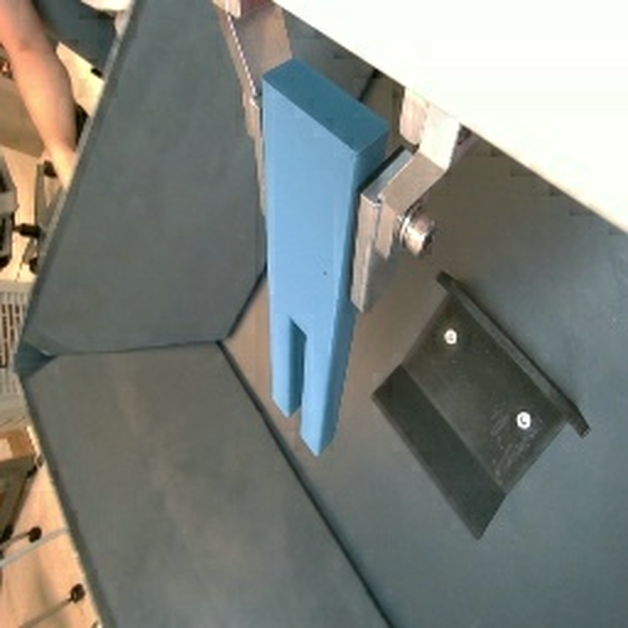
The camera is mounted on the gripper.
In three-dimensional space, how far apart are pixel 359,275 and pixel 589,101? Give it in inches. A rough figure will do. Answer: 3 inches
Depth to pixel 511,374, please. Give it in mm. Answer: 315 millimetres
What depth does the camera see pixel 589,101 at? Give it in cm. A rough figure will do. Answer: 6 centimetres
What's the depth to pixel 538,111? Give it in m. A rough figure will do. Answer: 0.07 metres
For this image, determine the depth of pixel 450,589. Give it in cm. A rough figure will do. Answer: 34 centimetres
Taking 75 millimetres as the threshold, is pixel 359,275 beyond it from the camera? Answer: yes
